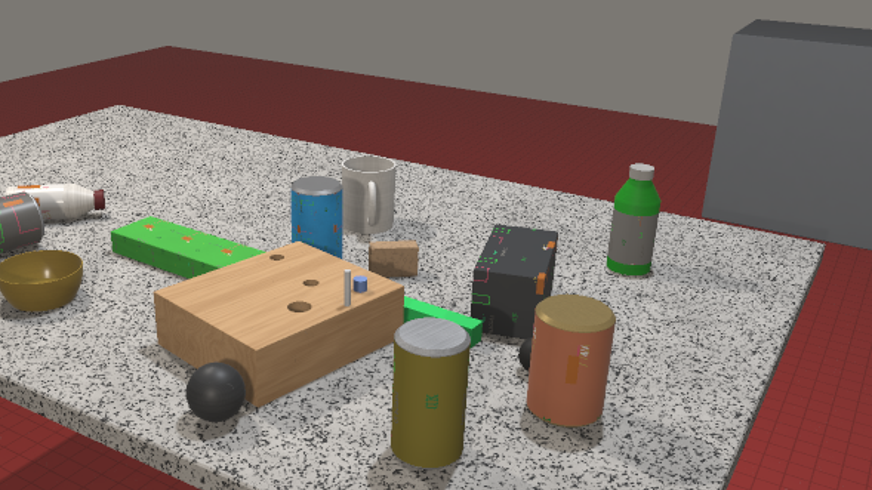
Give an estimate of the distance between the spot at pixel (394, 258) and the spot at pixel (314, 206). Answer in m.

0.13 m

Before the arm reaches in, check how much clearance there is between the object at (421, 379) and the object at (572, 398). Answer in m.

0.09 m

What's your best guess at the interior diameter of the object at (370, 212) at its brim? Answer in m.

0.07 m

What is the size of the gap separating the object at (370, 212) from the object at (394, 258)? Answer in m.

0.09 m

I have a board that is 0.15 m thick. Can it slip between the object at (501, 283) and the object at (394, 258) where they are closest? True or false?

false

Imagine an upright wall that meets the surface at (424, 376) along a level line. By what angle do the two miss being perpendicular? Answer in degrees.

90°

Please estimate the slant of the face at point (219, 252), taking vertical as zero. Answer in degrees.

90°

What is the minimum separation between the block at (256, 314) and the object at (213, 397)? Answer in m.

0.01 m

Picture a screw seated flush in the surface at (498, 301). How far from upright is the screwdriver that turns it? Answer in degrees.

90°

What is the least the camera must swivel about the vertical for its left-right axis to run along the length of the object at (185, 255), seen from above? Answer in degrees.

31°

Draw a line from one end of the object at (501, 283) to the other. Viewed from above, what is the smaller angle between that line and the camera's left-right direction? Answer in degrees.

77°

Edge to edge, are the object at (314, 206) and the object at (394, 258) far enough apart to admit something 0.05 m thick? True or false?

false

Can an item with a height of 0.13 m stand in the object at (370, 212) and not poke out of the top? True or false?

false

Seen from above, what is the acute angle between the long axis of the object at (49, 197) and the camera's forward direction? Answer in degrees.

74°

